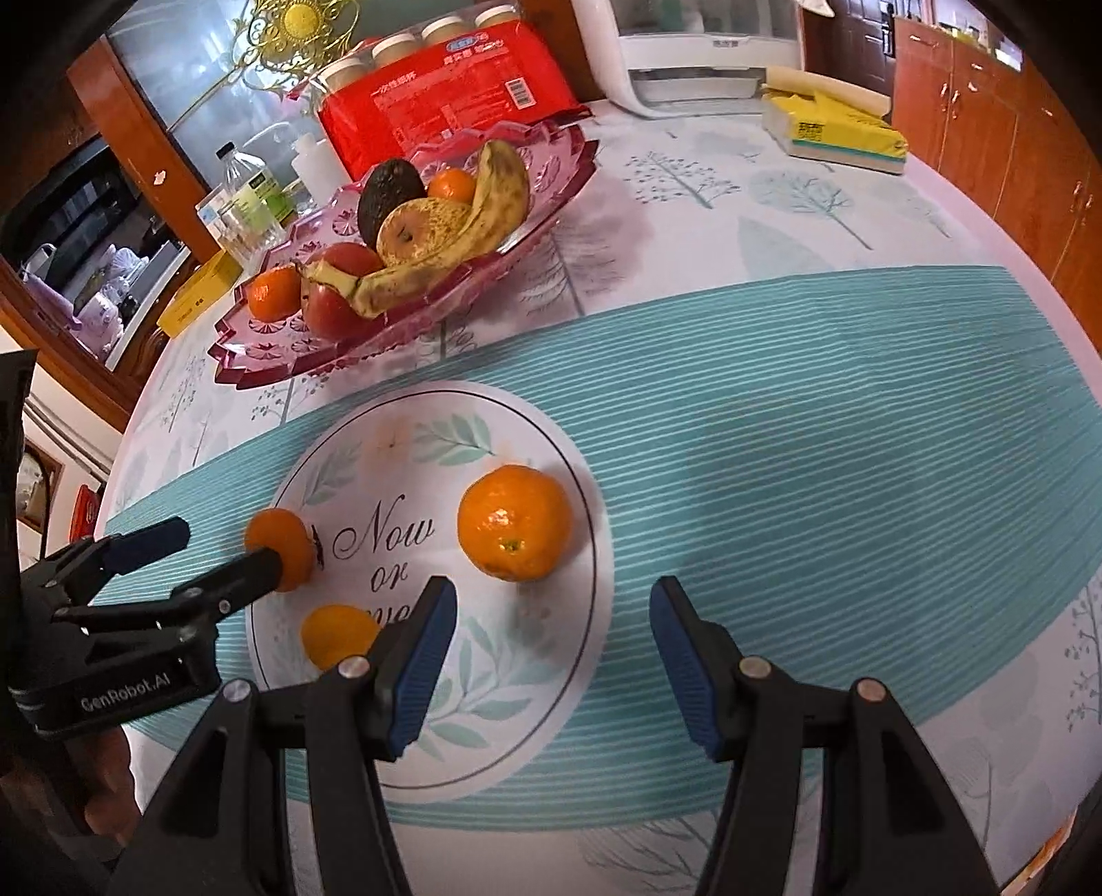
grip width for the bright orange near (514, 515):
3.8 centimeters.
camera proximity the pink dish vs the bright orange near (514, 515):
The bright orange.
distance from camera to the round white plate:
19.5 centimeters.
